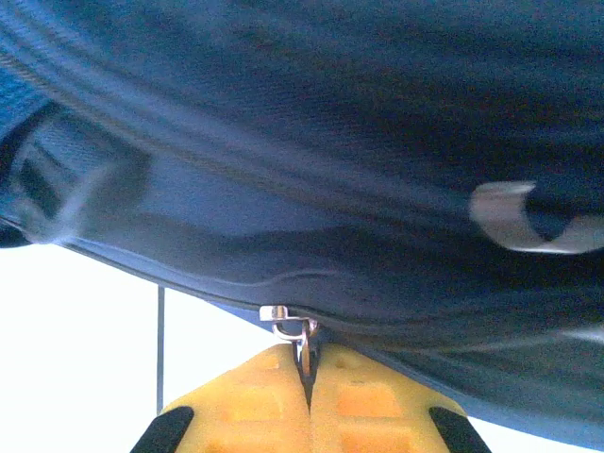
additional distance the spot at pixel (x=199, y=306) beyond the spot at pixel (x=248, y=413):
0.07 m
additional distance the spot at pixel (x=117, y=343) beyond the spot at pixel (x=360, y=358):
0.07 m
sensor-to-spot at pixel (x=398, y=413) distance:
0.06 m
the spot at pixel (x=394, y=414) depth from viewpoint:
0.07 m
